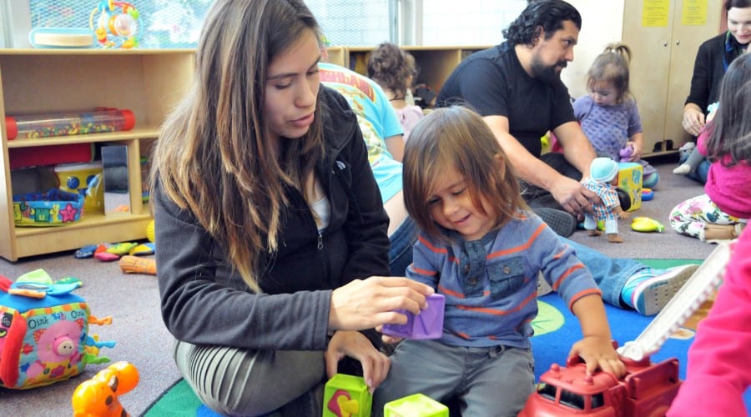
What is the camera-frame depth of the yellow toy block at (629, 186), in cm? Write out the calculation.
Opposite edges: (630, 162), (629, 211)
True size across the view ≈ 20.0 cm
Size in the image = √((630 - 629)² + (211 - 162)²) = 49 px
Focal length ≈ 740 px
Depth = focal length · true size / size in the image = 740 · 20.0 / 49 = 302.0 cm
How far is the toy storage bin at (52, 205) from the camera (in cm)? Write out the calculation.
Opposite edges: (13, 210), (84, 205)
True size across the view ≈ 24.3 cm
Size in the image = √((84 - 13)² + (210 - 205)²) = 71 px
Depth = focal length · true size / size in the image = 740 · 24.3 / 71 = 253.3 cm
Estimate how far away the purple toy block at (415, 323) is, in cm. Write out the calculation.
Opposite edges: (382, 326), (443, 326)
True size across the view ≈ 9.4 cm
Size in the image = 443 - 382 = 61 px
Depth = focal length · true size / size in the image = 740 · 9.4 / 61 = 114.0 cm
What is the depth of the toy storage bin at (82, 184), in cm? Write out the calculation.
Opposite edges: (85, 163), (86, 214)
True size across the view ≈ 19.1 cm
Size in the image = √((86 - 85)² + (214 - 163)²) = 51 px
Depth = focal length · true size / size in the image = 740 · 19.1 / 51 = 277.1 cm
